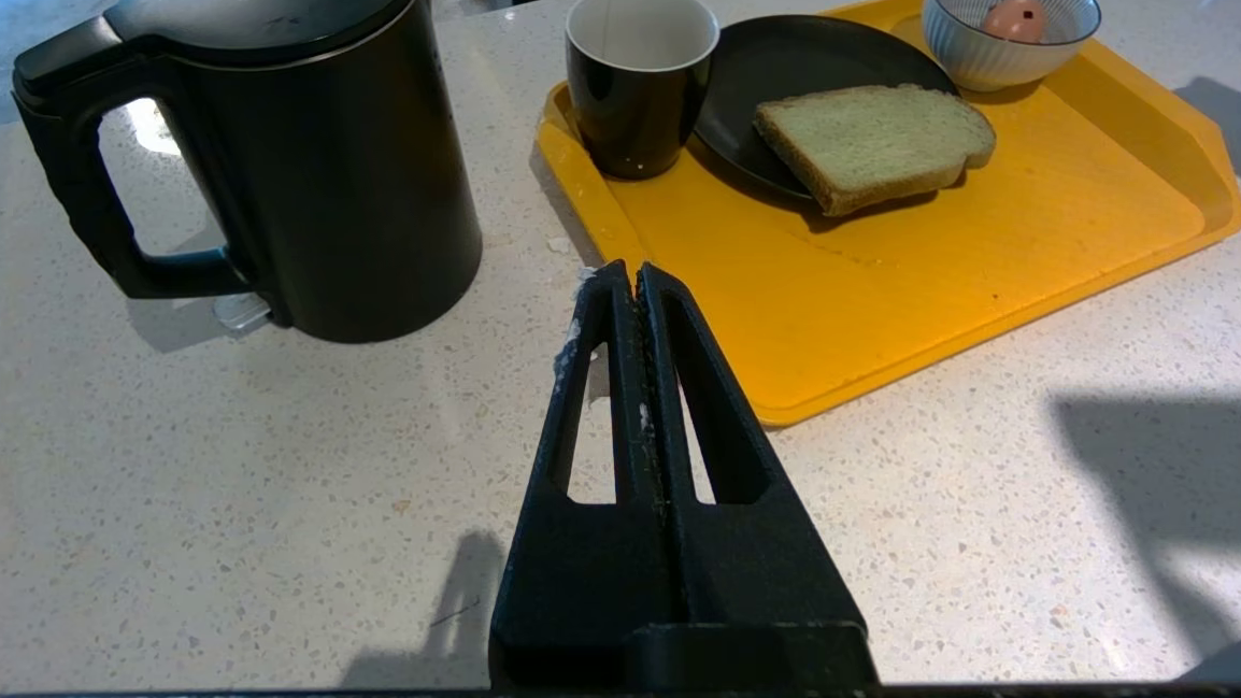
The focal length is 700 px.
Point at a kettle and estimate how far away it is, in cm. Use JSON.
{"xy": [309, 128], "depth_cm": 28.3}
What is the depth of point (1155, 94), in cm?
49.0
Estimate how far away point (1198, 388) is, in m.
0.390
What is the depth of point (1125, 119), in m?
0.496
